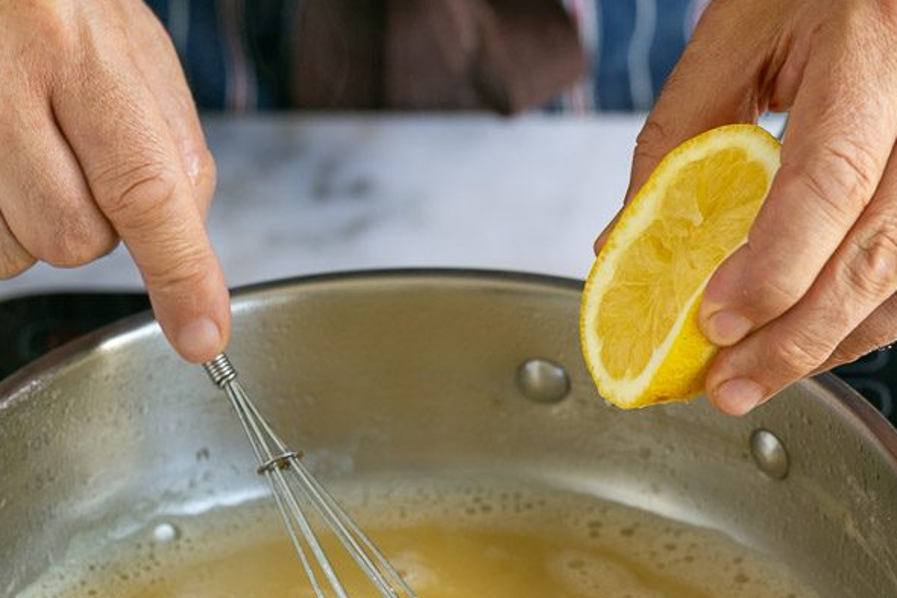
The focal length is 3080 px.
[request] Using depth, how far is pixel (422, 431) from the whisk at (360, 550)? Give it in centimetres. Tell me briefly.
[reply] Estimated: 4.6cm.
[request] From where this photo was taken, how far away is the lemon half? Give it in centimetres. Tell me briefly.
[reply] Approximately 73.1cm.
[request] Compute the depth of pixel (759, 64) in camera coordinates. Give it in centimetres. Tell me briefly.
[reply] Maybe 73.1cm.
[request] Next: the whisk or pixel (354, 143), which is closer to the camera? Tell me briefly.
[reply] The whisk.
